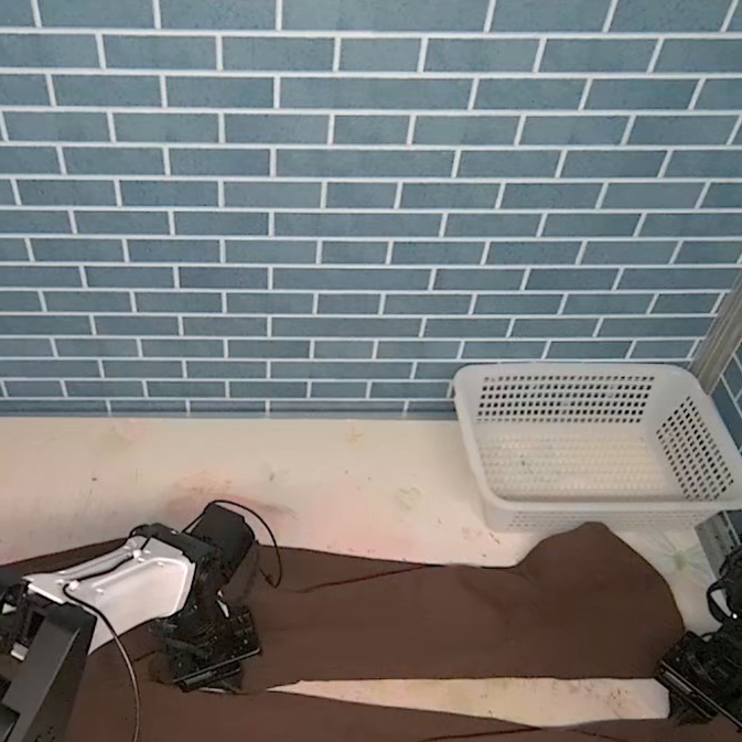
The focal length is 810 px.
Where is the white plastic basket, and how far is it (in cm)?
(548, 447), 119.9 cm
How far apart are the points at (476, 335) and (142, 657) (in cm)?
64.5
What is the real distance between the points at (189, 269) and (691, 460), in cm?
73.6
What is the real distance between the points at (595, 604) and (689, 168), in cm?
53.5
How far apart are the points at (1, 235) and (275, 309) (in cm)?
36.6
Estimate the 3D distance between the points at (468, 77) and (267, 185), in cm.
25.1
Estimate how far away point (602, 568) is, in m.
1.045
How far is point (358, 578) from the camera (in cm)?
104.7
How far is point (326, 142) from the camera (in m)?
0.935
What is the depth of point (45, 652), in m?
0.529
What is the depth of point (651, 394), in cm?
117.6
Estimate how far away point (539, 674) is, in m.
0.966
